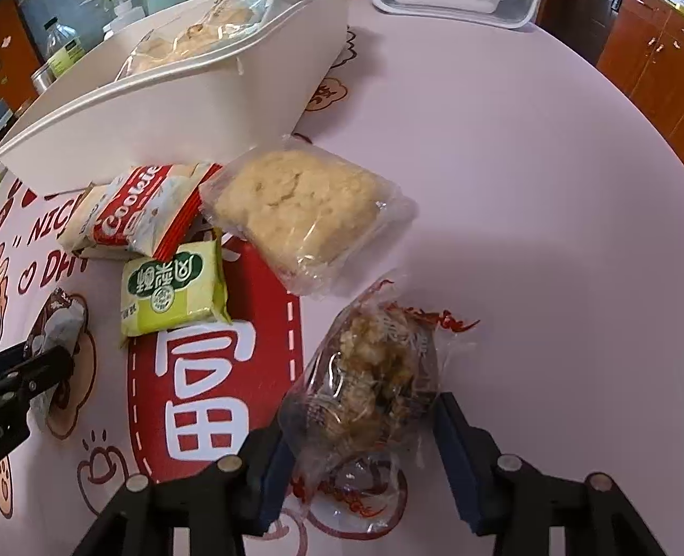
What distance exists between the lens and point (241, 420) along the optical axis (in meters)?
0.121

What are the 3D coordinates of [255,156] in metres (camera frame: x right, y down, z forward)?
(-0.046, -0.064, 0.159)

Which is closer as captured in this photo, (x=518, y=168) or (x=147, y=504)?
(x=147, y=504)

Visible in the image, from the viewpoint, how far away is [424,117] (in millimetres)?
208

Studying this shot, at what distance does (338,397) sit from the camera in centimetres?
9.3

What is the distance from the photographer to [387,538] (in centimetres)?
9.4

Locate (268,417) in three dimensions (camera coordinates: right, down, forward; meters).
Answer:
(-0.031, 0.056, 0.121)

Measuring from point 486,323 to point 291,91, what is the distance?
0.171 metres

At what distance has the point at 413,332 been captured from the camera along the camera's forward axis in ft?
0.352

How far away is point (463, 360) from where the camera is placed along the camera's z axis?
0.126m

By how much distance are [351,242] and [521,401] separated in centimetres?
9.8

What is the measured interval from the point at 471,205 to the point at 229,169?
5.10 inches

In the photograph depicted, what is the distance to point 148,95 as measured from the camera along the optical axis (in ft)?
0.400

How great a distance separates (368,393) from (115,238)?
14.2 cm

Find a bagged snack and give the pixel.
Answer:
(191,40)

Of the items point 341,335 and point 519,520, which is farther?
point 341,335

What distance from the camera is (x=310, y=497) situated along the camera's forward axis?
0.340ft

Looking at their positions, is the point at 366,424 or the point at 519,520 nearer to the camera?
the point at 519,520
